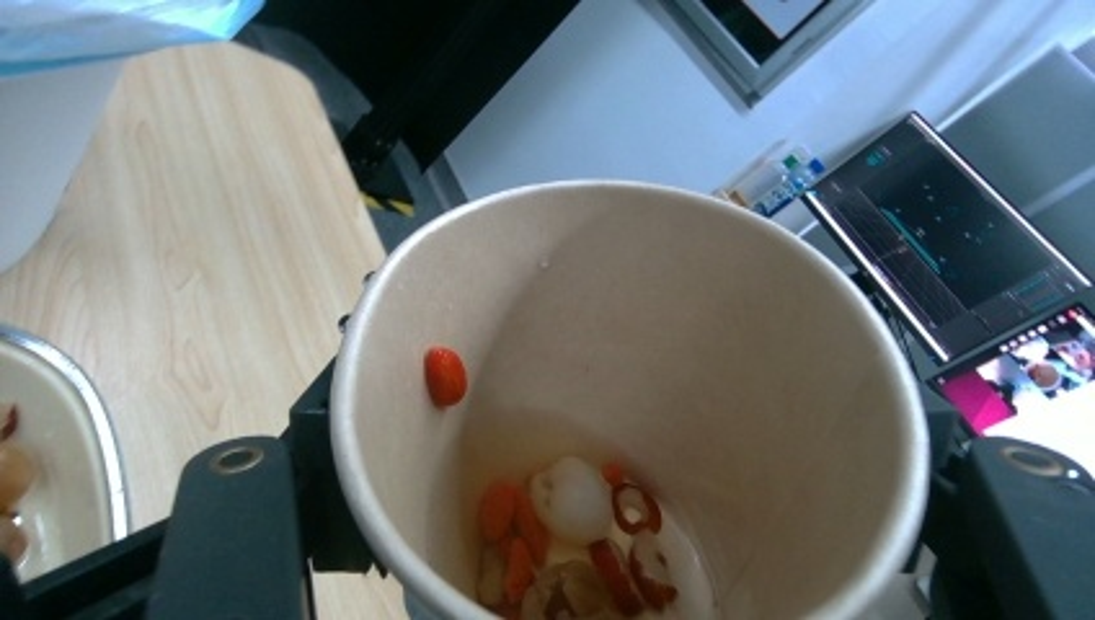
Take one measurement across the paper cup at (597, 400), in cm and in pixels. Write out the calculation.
True span ≈ 7.2 cm
Opposite edges: (334, 400), (920, 400)
Span in the image = 920 − 334 = 586 px
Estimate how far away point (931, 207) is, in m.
1.495
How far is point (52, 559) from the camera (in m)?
0.158
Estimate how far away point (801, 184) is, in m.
1.440
